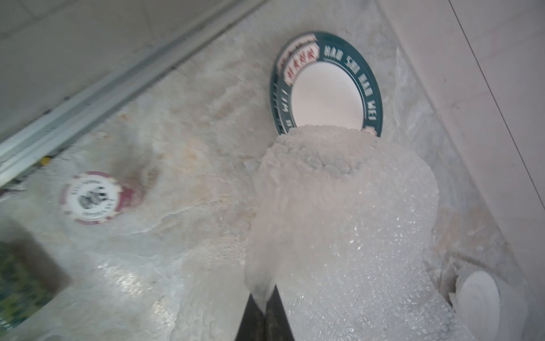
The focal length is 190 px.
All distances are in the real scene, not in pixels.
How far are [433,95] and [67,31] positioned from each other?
1.906 ft

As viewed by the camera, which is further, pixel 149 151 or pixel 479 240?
pixel 479 240

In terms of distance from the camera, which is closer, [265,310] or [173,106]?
[265,310]

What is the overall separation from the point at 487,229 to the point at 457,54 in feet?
1.244

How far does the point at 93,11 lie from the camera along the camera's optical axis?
0.630 ft

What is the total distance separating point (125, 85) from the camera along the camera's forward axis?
213 millimetres

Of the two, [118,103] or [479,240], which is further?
[479,240]

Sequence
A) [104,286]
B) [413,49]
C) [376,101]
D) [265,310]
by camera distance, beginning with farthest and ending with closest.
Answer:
[413,49]
[376,101]
[104,286]
[265,310]

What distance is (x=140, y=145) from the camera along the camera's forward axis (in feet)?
0.705

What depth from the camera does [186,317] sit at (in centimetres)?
22.4

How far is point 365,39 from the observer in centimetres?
33.6

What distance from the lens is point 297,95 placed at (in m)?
0.268

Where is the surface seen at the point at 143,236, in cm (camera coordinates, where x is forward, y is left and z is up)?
(21.3, 13.9, -6.5)

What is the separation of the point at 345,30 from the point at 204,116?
10.89 inches

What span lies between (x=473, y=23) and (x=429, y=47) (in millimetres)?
60

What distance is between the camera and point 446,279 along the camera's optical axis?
38.6 cm

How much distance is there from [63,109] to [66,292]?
6.75 inches

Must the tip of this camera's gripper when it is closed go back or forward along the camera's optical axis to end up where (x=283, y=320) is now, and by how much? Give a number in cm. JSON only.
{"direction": "back", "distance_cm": 2.9}

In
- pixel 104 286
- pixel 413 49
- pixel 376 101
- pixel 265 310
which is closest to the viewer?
pixel 265 310

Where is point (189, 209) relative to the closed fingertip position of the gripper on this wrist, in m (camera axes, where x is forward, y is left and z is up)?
(0.135, 0.095, 0.010)

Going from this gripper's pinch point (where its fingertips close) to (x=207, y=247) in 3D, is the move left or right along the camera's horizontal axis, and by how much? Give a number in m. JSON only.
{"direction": "left", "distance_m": 0.075}

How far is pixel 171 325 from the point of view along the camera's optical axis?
0.218 m

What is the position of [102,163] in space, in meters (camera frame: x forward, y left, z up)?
(0.201, 0.176, 0.010)

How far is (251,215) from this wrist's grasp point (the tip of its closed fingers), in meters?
0.161

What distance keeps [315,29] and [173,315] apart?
1.370 ft

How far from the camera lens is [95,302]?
19.6cm

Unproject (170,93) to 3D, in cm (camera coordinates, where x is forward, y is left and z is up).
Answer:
(22.8, 11.7, 9.0)
